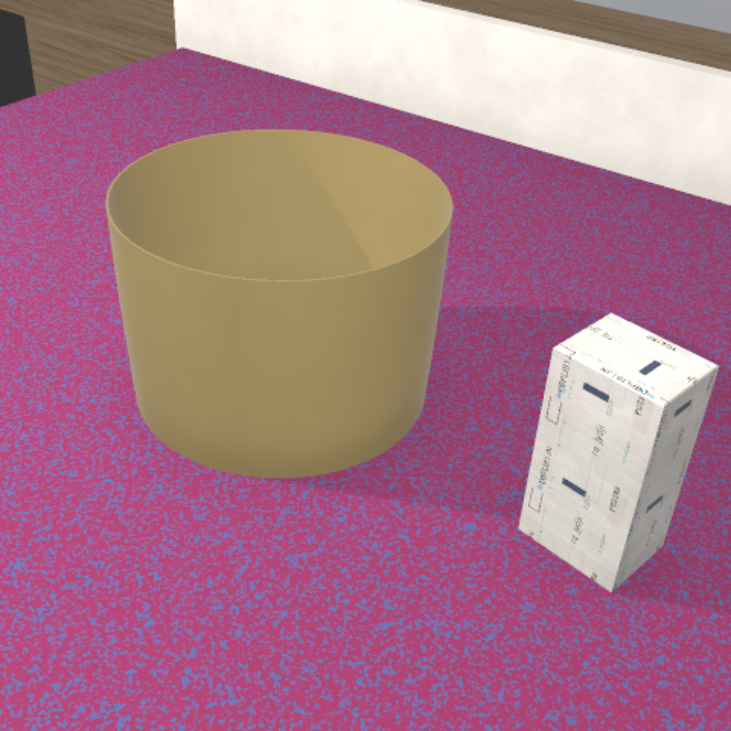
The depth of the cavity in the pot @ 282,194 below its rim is 13.9 centimetres.
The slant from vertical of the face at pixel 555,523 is 0 deg.
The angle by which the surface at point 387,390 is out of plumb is 3 deg.
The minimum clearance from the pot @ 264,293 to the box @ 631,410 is 9.9 centimetres.
